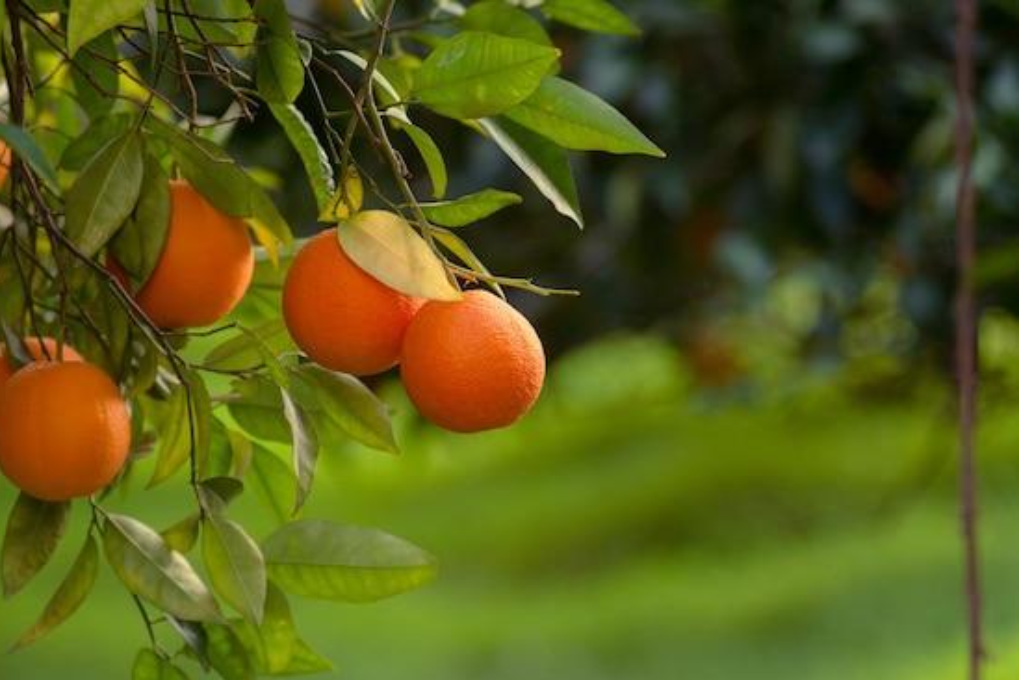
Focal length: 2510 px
Is the yellowing leaf located at (396, 255) more remote from the camera than point (212, 643)?
(A) No
(B) Yes

A

Give me the direct distance from the green leaf located at (344, 562) to the orange located at (344, 309).
(A) 0.19 m
(B) 0.42 m

A

what is distance of the green leaf located at (344, 562) to the camera
(A) 1.40 m
(B) 0.79 m

A

Give the depth of the orange located at (344, 309) relative to the camera.
(A) 1.27 m
(B) 1.85 m

A

If I'm looking through this camera, how far away is point (175, 246)?
(A) 2.49 m
(B) 1.37 m

B

What depth does the camera see point (249, 654) at?
(A) 0.75 m
(B) 1.44 m

B

Distance, point (212, 194) to the yellowing leaf located at (396, 255)?
(A) 0.32 m
(B) 0.17 m

B

